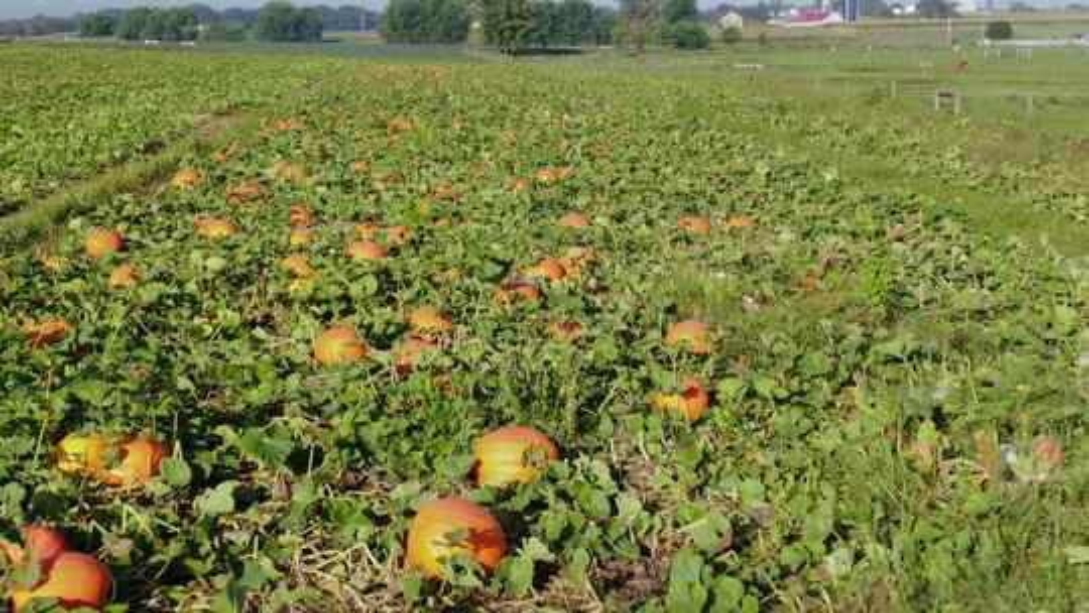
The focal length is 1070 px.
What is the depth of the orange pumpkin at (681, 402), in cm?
462.1
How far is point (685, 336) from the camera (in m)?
5.465
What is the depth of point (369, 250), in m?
7.021
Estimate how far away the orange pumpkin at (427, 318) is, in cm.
558.8
